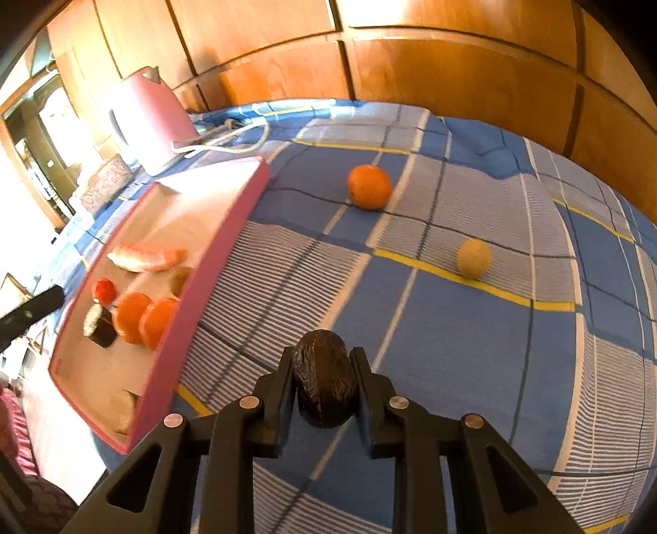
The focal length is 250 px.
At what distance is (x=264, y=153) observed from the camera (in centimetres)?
31.4

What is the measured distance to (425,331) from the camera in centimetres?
14.3

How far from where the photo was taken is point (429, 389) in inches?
4.78

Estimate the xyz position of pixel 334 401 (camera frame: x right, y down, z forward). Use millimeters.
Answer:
(4, 43, 88)

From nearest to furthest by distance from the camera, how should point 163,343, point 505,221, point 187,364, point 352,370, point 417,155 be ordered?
1. point 352,370
2. point 163,343
3. point 187,364
4. point 505,221
5. point 417,155

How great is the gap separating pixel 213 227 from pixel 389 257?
173mm

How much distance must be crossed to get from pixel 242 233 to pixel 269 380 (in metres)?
0.165

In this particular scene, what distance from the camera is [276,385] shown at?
9.0cm

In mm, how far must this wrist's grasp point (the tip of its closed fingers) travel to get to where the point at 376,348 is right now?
33

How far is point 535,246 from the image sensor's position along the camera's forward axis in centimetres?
15.5

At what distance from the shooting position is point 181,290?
6.66 inches

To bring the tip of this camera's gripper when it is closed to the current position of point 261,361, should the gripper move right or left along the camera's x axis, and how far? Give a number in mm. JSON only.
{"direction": "left", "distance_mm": 39}

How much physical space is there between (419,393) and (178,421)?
0.116m

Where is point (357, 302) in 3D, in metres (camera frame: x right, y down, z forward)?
(0.022, 0.011, 0.163)

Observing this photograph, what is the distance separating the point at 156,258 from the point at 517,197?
1.173 feet

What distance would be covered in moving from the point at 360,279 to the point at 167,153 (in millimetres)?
483

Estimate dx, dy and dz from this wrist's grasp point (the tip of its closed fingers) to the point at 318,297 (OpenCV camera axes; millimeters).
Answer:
(-4, -29, 40)

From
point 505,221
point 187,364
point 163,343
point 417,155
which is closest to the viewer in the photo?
point 163,343

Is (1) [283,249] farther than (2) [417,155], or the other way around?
(2) [417,155]

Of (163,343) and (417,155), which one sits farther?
(417,155)

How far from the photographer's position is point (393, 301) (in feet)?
0.521

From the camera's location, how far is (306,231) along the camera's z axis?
8.28 inches

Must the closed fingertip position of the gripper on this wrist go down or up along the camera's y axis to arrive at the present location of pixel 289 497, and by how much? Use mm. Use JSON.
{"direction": "down", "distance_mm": 74}

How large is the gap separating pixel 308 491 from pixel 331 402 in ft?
0.209

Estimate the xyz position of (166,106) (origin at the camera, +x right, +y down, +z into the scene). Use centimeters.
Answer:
(-30.9, -35.6, 33.2)

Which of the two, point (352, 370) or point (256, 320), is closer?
point (352, 370)

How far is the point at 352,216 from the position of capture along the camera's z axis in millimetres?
214
